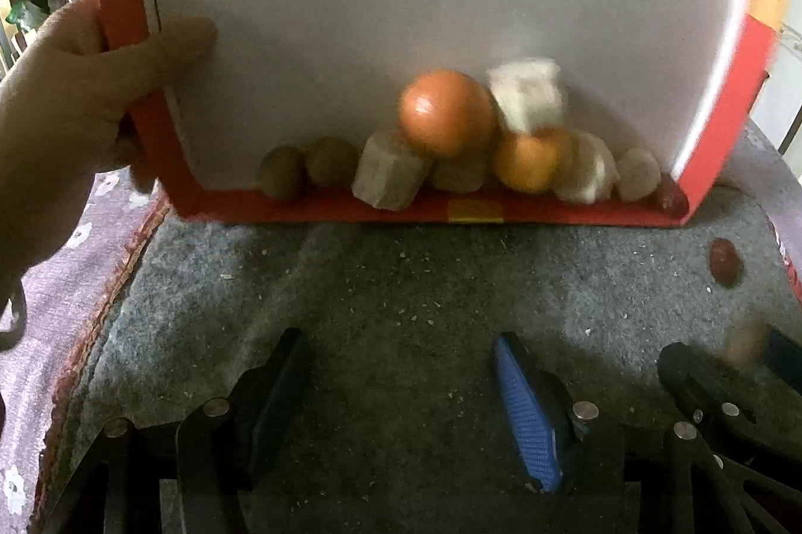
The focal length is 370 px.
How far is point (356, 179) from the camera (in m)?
0.138
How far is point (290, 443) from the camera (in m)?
0.098
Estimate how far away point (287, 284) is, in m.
0.134
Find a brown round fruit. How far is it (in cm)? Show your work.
Position in the image: (283, 166)
Edges: (281, 146), (281, 201)
Span in pixels = 201 − 146 = 55 px
True span ≈ 2.2 cm
Depth = focal length × true span ÷ span in pixels = 370 × 2.2 ÷ 55 = 14.8 cm
